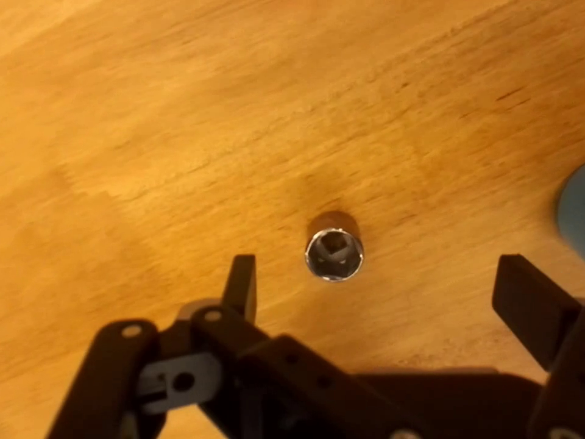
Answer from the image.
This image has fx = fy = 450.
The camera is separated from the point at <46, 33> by 8.4 inches.
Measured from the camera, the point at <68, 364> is 10.5 inches away.
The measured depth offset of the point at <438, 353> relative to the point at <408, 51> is 1.7 inches.
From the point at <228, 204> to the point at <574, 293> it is 7.2 inches.
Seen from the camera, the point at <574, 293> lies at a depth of 9.0 inches.
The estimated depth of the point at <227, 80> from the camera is 8.3 inches.
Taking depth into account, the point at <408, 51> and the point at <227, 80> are 3.3 inches apart.
